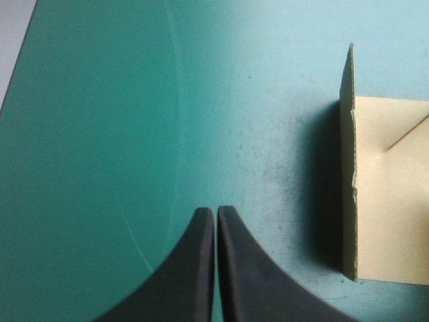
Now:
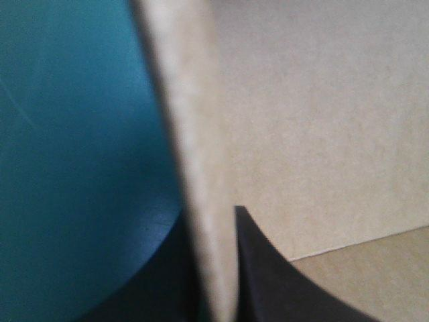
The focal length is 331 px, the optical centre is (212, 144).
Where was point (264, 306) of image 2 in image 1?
on the gripper
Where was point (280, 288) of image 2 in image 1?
on the gripper
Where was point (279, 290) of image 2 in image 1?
on the gripper
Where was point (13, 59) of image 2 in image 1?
[145, 236]
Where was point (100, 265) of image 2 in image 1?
out of view
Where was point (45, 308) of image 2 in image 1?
out of view
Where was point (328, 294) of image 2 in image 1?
on the gripper
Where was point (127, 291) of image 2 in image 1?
on the gripper
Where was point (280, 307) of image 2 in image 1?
on the gripper
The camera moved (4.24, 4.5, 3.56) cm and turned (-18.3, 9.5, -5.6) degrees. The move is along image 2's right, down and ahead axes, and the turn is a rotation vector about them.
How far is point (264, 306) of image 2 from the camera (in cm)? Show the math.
In image 1: it moves with the camera, so can't triangulate
Estimated depth ≈ 6.2 cm
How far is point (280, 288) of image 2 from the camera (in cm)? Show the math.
In image 1: it moves with the camera, so can't triangulate
Estimated depth ≈ 6.9 cm
